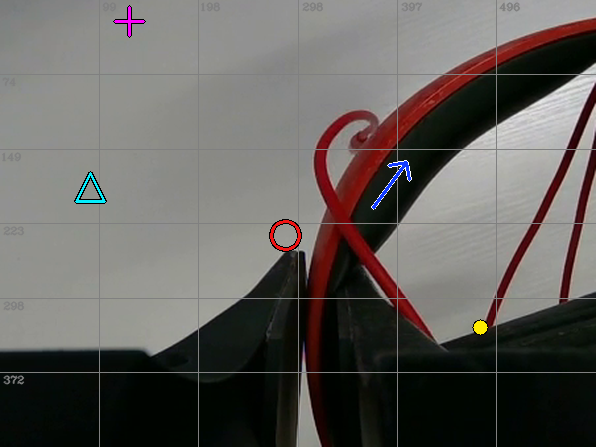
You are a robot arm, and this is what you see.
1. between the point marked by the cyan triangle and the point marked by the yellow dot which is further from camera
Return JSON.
{"estimate": "point marked by the cyan triangle"}
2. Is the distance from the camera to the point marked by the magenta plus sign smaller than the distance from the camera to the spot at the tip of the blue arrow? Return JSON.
{"estimate": false}
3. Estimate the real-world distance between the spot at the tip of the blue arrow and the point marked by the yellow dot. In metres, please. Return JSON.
{"estimate_m": 0.272}
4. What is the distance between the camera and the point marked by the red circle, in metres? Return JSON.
{"estimate_m": 0.383}
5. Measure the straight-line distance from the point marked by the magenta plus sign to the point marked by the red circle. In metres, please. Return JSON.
{"estimate_m": 0.217}
